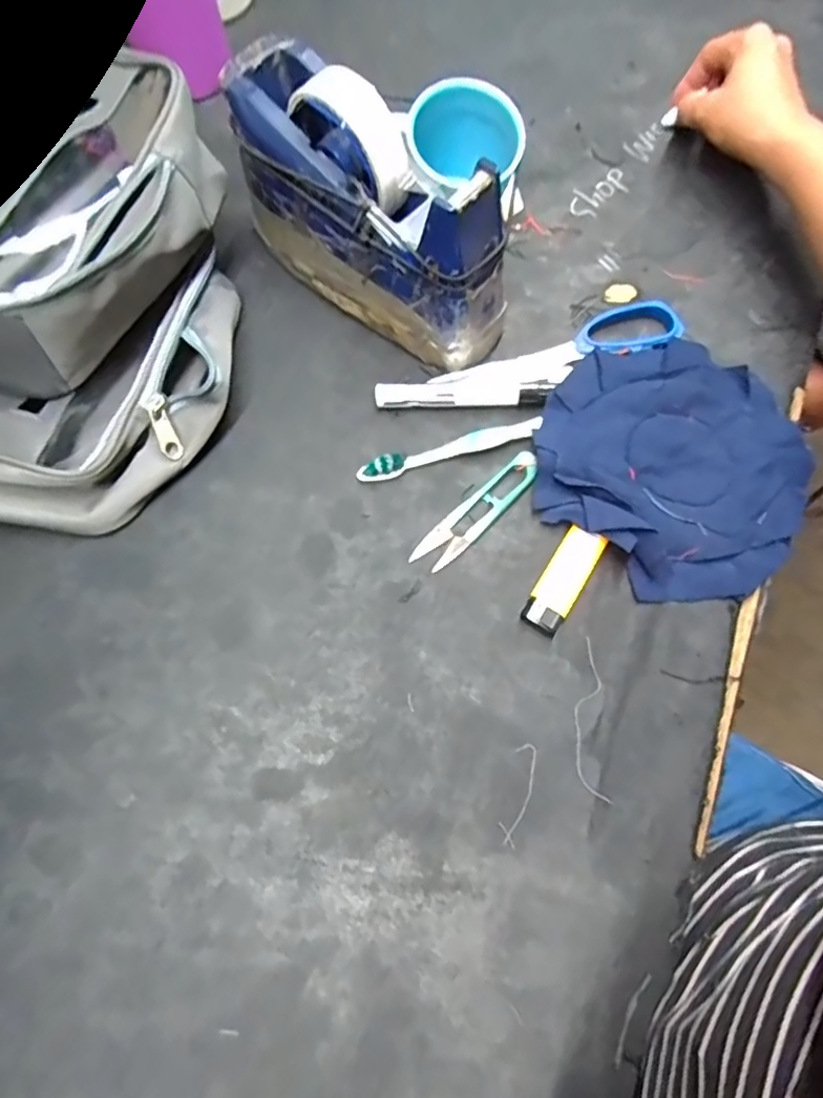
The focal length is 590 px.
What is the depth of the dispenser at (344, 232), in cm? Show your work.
Edge pixels: (223, 91), (503, 284)
True span ≈ 22.2 cm
Span in the image = √((503 - 223)² + (284 - 91)²) = 340 px
Depth = focal length × true span / span in the image = 590 × 22.2 / 340 = 38.5 cm
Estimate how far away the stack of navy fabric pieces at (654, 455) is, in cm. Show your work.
Edge pixels: (536, 469), (813, 469)
True span ≈ 17.8 cm
Span in the image = 813 - 536 = 277 px
Depth = focal length × true span / span in the image = 590 × 17.8 / 277 = 37.9 cm
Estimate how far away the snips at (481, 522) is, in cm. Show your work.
Edge pixels: (410, 563), (530, 452)
True span ≈ 10.4 cm
Span in the image = √((530 - 410)² + (563 - 452)²) = 163 px
Depth = focal length × true span / span in the image = 590 × 10.4 / 163 = 37.6 cm
